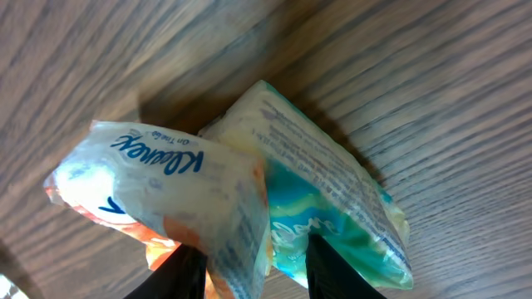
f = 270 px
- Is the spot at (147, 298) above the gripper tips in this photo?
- No.
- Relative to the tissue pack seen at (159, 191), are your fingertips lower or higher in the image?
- The fingertips are lower in the image.
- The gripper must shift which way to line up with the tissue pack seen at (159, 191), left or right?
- left
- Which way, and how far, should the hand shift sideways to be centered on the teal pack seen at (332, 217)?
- 2.2 centimeters to the right, roughly.
